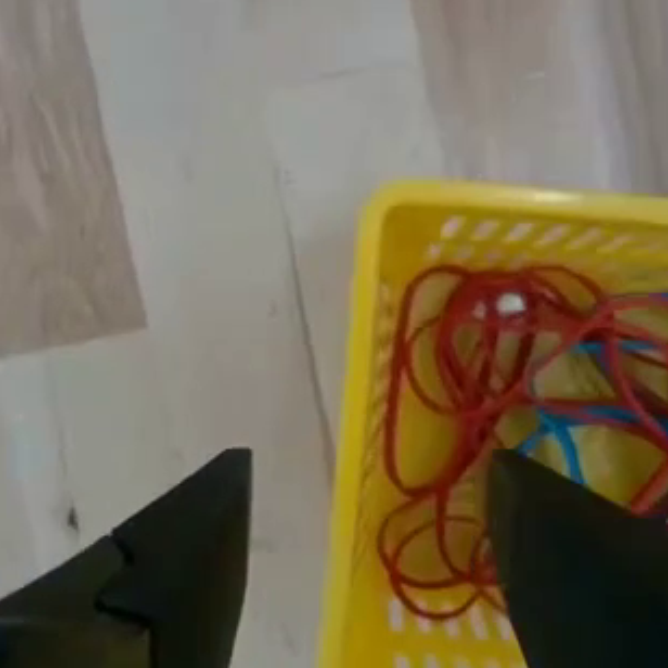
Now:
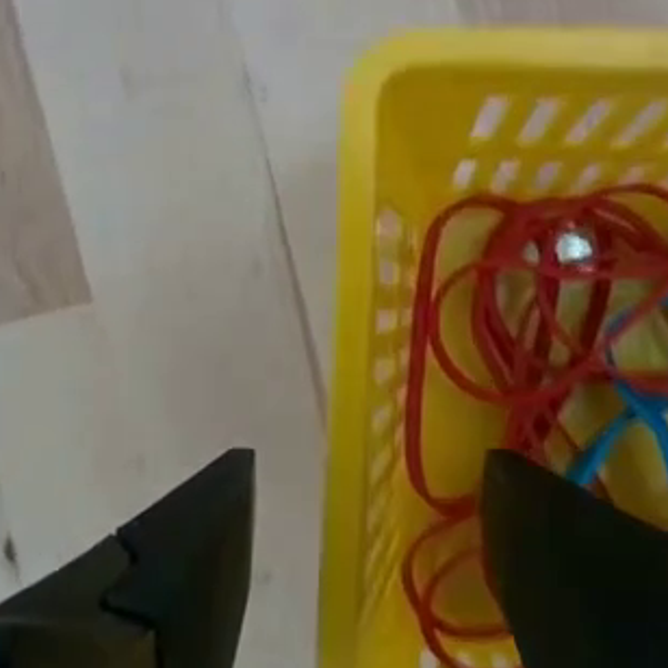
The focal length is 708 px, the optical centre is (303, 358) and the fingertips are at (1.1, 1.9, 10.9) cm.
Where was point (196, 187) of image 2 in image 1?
[233, 247]
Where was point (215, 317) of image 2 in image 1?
[240, 344]
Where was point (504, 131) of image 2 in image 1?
[461, 232]
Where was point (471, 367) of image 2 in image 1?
[434, 390]
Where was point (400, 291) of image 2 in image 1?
[387, 335]
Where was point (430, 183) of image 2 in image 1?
[410, 258]
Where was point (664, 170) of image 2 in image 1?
[571, 258]
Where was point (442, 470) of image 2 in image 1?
[409, 464]
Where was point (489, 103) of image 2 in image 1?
[452, 219]
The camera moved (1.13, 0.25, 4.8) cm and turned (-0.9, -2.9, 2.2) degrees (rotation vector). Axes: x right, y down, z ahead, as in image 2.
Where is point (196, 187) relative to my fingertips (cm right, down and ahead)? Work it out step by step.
Same point in image 1: (233, 247)
Lens distortion: small
Corrected for the turn = (233, 247) rotated by (0.9, 2.9, -2.2) degrees = (264, 238)
Shift in x = 264 − 196 = 68 px
Pixels from centre = 264 − 303 = -39 px
Depth = (focal length × move right − pixels from centre × move ahead) ÷ shift = (708 × 1.13 − (-39) × 4.8) ÷ 68 = (800.04 − (-187.2)) ÷ 68 = 987.24 ÷ 68 = 14.5 cm
Right of the camera = (x − centre x) × depth ÷ focal length = (196 − 303) × 14.5 ÷ 708 = -2.2 cm
Down from the camera = (y − centre y) × depth ÷ focal length = (187 − 358) × 14.5 ÷ 708 = -3.5 cm
Offset = (right, down, depth) − fingertips = (-2.2, -3.5, 14.5) − (1.1, 1.9, 10.9) = (-3.3, -5.4, 3.6) cm
Between the fingers? no
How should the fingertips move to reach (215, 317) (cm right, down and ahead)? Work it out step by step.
Same point in image 1: (240, 344)
Lens distortion: small
Corrected for the turn = (240, 344) rotated by (0.9, 2.9, -2.2) degrees = (275, 335)
Shift in x = 275 − 215 = 60 px
Pixels from centre = 275 − 303 = -28 px
Depth = (focal length × move right − pixels from centre × move ahead) ÷ shift = (708 × 1.13 − (-28) × 4.8) ÷ 60 = (800.04 − (-134.4)) ÷ 60 = 934.44 ÷ 60 = 15.6 cm
Right of the camera = (x − centre x) × depth ÷ focal length = (215 − 303) × 15.6 ÷ 708 = -1.9 cm
Down from the camera = (y − centre y) × depth ÷ focal length = (317 − 358) × 15.6 ÷ 708 = -0.9 cm
Offset = (right, down, depth) − fingertips = (-1.9, -0.9, 15.6) − (1.1, 1.9, 10.9) = (-3.0, -2.8, 4.7) cm
Between the fingers? no
